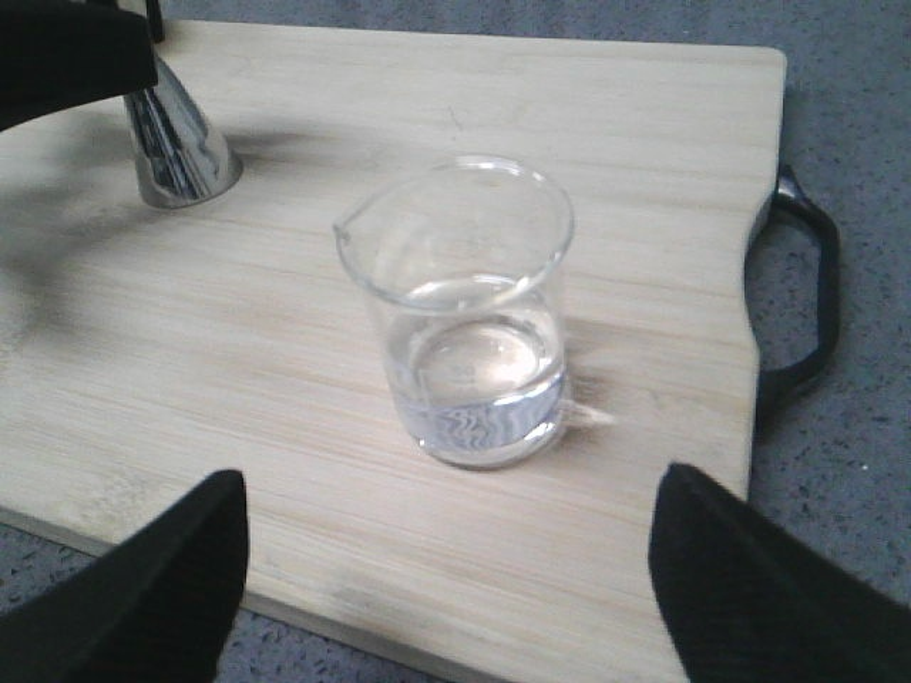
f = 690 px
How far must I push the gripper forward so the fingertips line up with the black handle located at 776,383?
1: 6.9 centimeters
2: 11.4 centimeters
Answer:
1: 6.9 centimeters
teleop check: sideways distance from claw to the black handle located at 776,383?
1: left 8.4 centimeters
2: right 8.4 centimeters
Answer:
2: right 8.4 centimeters
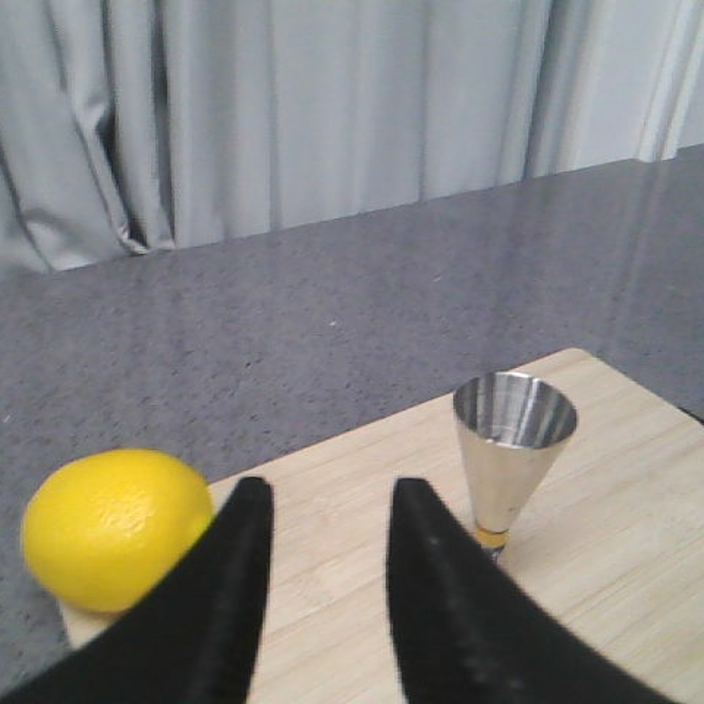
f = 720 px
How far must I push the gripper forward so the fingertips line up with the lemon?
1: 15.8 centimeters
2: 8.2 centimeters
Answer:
1: 15.8 centimeters
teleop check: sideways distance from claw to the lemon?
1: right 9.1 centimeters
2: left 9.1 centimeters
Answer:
2: left 9.1 centimeters
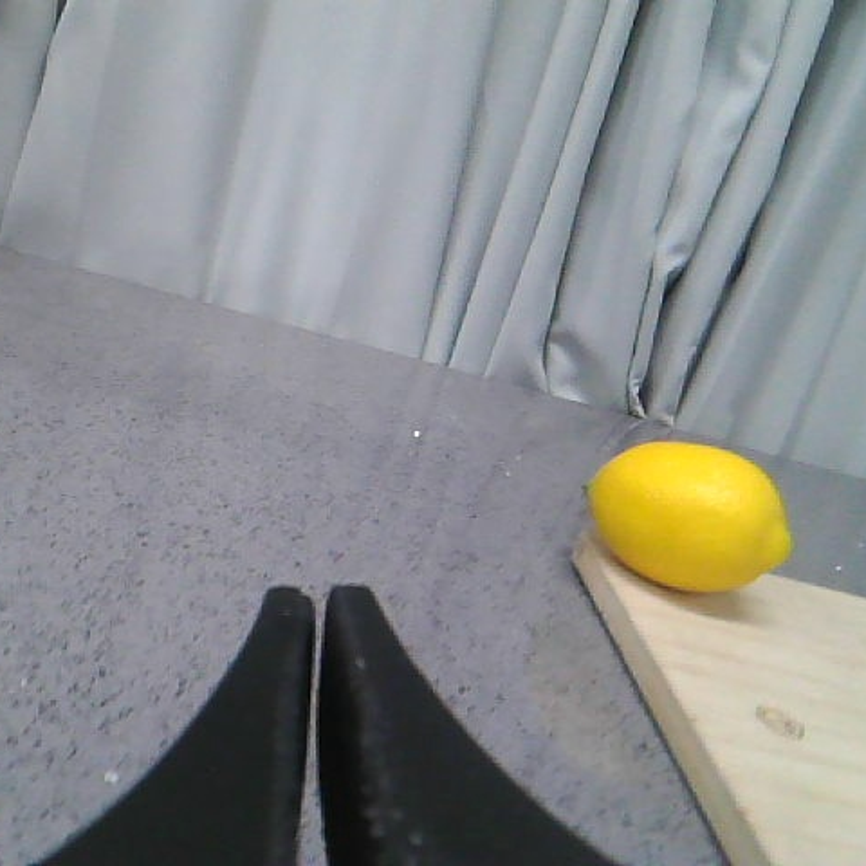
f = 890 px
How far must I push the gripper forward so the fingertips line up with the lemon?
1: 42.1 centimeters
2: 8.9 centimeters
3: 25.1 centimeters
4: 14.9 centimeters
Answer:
3: 25.1 centimeters
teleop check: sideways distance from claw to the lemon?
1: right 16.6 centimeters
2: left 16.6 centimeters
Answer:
1: right 16.6 centimeters
